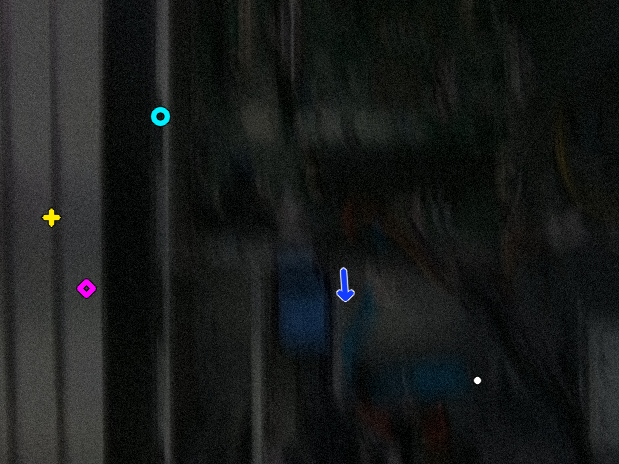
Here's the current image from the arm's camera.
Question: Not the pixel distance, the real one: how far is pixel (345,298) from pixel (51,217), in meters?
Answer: ~0.247 meters

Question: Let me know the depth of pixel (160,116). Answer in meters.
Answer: ~0.200 meters

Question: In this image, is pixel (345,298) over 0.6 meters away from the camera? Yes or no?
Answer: no

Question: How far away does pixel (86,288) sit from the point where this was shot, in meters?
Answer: ~0.363 meters

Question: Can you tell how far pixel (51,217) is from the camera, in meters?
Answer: ~0.363 meters

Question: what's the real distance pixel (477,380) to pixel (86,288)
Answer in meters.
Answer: ~0.325 meters

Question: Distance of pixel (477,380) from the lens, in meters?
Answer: ~0.367 meters

